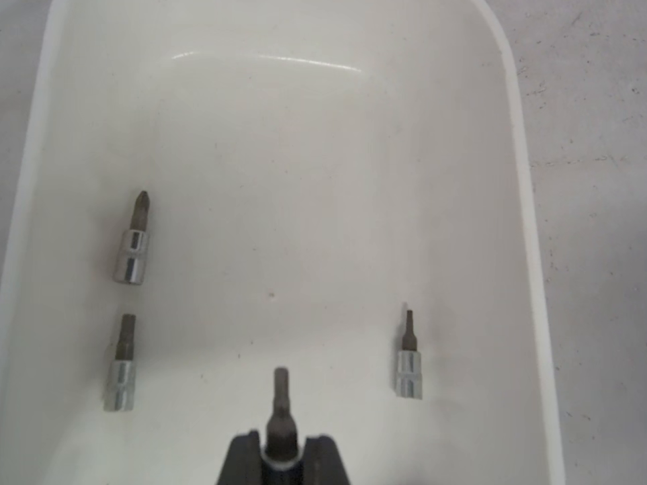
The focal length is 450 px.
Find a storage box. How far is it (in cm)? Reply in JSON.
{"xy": [523, 199], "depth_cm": 15.6}
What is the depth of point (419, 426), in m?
0.19
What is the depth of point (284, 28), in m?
0.21
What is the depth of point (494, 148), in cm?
17.1
